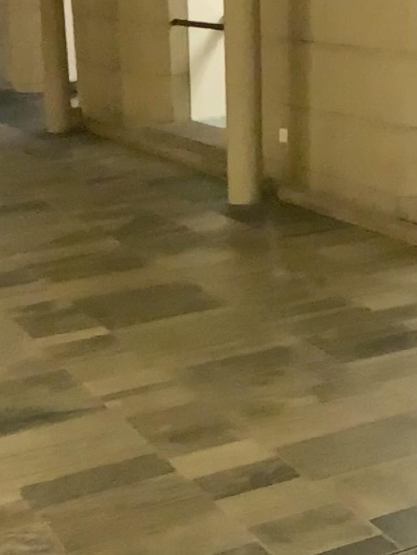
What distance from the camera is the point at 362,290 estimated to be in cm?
481

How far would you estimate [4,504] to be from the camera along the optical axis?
3.05 metres

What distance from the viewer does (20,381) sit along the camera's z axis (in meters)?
3.91

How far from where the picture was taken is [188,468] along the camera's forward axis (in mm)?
3238

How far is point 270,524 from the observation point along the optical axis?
9.55 ft

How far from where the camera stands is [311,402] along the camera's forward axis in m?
3.68
